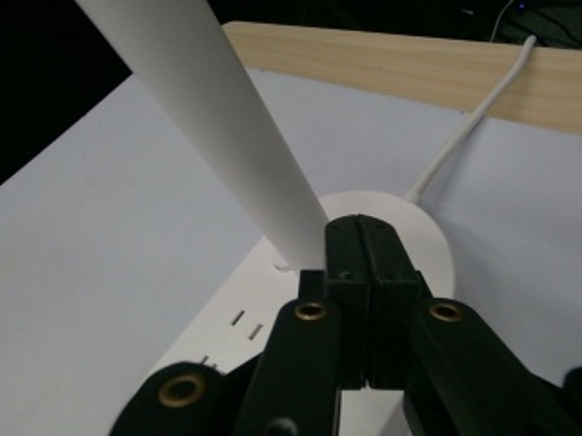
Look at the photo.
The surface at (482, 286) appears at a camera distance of 17 cm.
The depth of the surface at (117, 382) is 22 cm.
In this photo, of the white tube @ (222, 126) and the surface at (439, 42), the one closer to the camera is the white tube @ (222, 126).
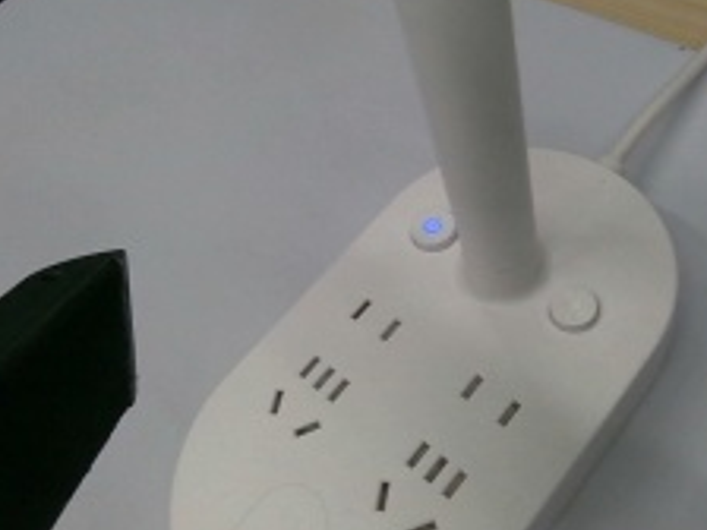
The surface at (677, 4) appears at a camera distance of 31 cm.
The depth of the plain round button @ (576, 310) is 20 cm.
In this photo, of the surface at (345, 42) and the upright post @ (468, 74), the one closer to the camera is the upright post @ (468, 74).
